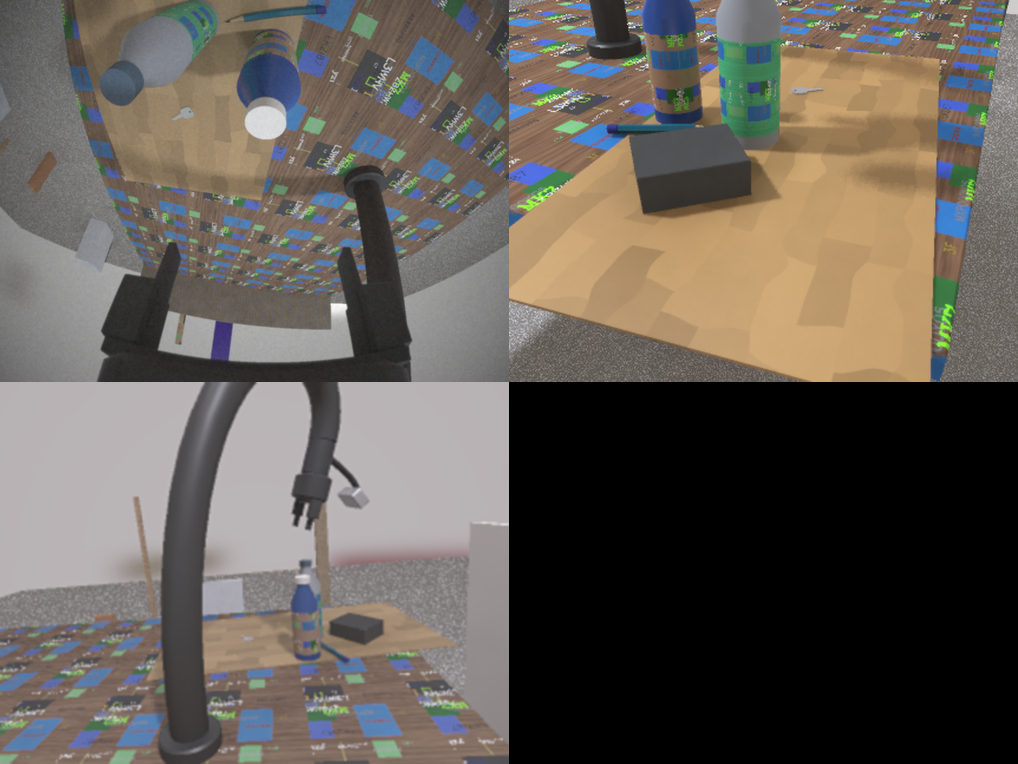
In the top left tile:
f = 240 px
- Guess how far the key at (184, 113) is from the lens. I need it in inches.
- It's about 14.4in away.
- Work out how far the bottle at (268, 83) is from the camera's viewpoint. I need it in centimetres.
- I'd estimate 17.1cm.
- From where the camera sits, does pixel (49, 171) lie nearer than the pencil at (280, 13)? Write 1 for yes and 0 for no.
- 0
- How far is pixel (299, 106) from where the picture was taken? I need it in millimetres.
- It's 346mm away.
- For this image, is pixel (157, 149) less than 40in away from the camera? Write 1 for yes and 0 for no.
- 1
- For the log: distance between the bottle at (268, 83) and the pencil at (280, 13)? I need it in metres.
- Just about 0.140m.
